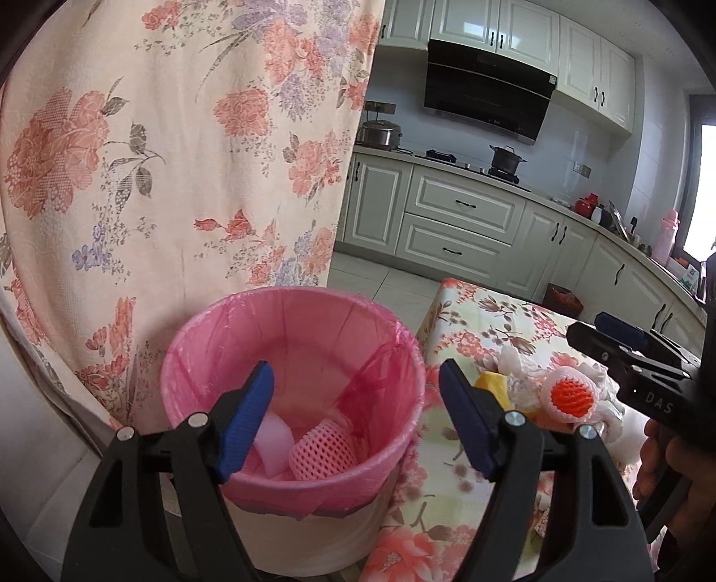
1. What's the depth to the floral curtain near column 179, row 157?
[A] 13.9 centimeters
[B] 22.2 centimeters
B
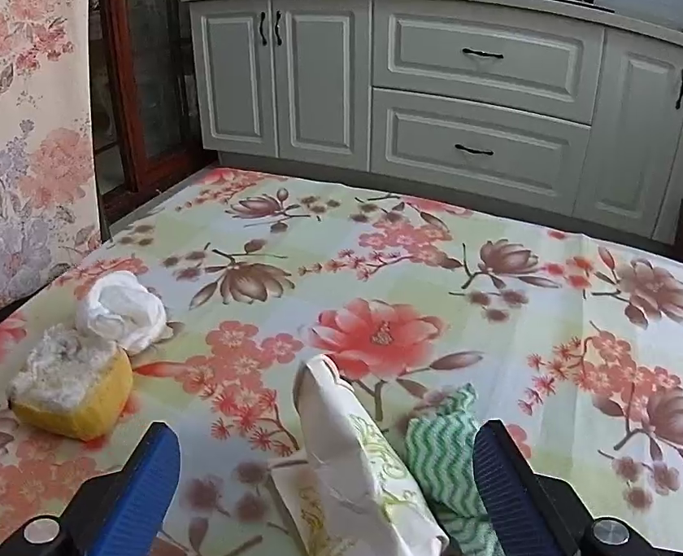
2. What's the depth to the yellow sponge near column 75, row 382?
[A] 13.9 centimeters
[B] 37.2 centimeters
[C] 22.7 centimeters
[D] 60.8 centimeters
C
